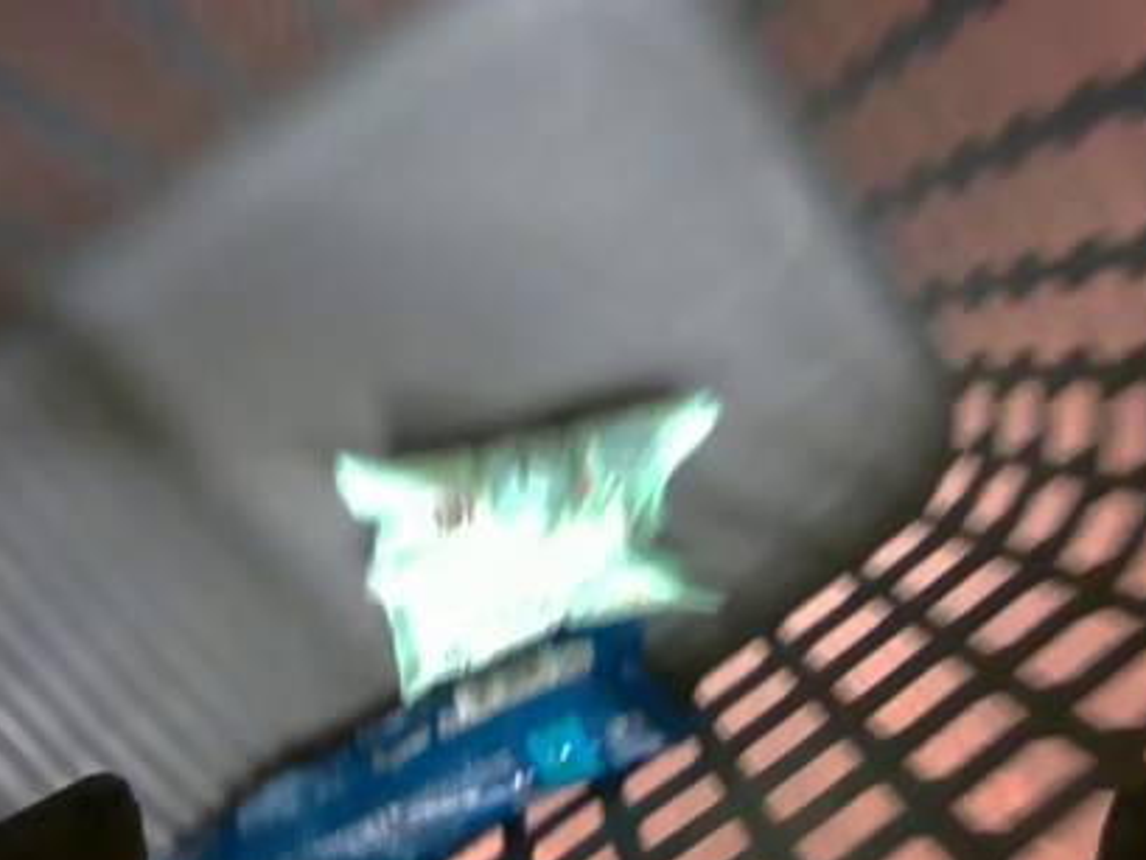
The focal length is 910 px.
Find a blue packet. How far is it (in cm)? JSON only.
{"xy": [558, 718], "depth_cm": 29.3}
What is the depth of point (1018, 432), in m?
0.269
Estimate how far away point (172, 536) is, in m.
0.308
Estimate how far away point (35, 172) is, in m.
0.221
